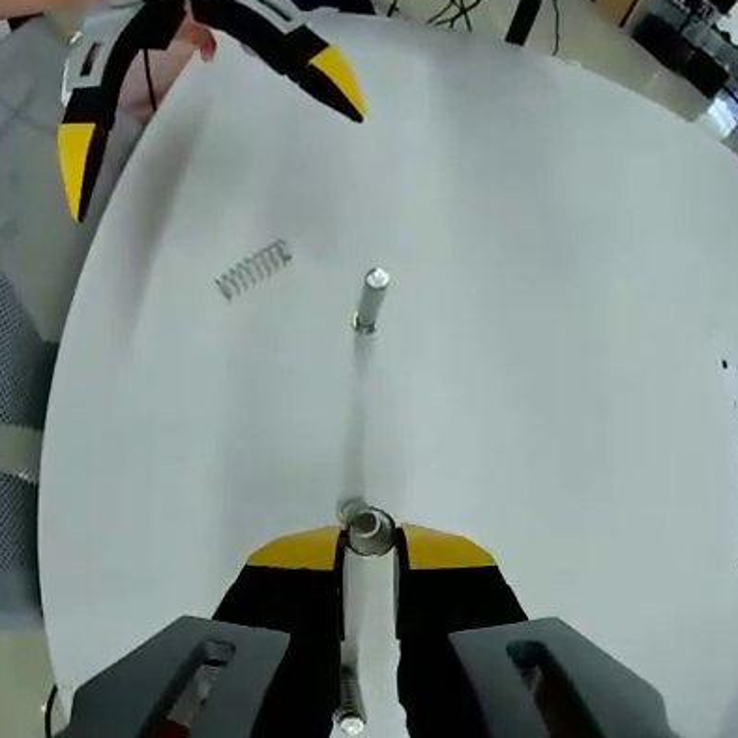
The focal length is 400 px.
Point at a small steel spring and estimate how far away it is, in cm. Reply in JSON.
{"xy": [272, 259], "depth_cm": 25.6}
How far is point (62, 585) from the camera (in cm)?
16.9
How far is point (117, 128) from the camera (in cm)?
27.2
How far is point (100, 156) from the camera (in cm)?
14.8
